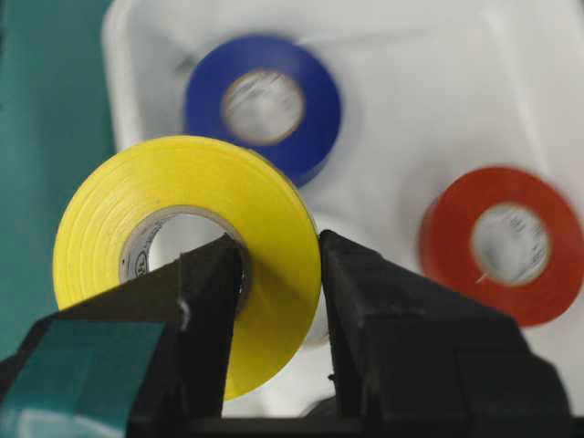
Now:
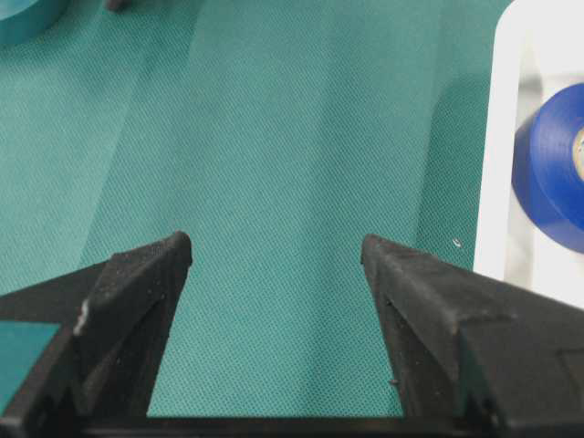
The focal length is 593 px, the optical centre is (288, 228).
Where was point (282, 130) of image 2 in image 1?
out of view
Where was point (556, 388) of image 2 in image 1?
on the gripper
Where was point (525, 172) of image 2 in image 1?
hidden
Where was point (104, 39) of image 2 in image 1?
out of view
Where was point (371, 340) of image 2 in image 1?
hidden
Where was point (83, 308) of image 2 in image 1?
on the gripper
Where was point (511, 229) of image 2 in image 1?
hidden
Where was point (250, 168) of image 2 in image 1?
out of view
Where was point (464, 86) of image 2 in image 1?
hidden
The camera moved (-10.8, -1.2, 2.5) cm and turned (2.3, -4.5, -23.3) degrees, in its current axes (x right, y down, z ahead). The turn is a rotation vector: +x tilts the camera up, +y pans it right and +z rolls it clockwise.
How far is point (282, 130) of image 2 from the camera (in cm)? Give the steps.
Same point in image 1: out of view, so can't triangulate
Depth ≈ 26.1 cm
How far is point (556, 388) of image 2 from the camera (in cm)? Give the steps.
Same point in image 1: it moves with the camera, so can't triangulate
Depth ≈ 7.9 cm
